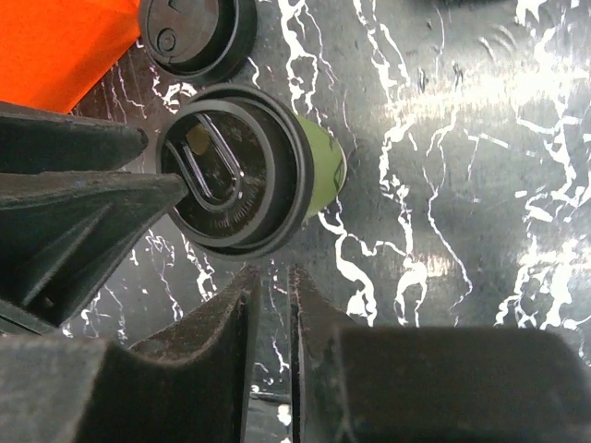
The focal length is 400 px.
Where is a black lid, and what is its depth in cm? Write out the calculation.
Location: (197, 31)
Edge pixels: (144, 41), (253, 41)
Size in the image = 253 - 144 = 109 px
Physical size ≈ 8.1 cm
Distance from the camera = focal length * physical size / size in the image = 400 * 8.1 / 109 = 29.7 cm
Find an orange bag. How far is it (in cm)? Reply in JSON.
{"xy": [20, 51], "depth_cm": 27.7}
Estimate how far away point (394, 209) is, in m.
0.280
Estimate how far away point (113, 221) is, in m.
0.162
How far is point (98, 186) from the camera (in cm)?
14.6
